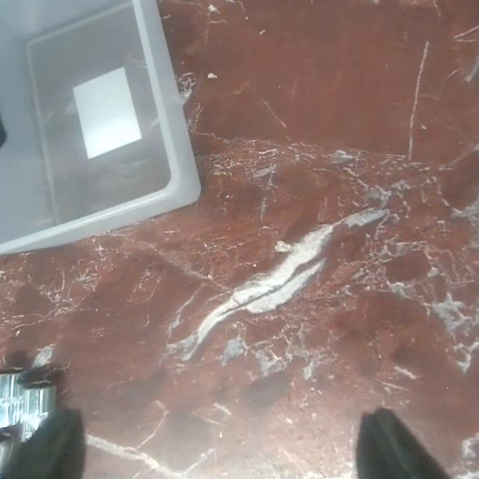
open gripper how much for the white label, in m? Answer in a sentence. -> Width-wise, the white label comes in at 0.035 m.
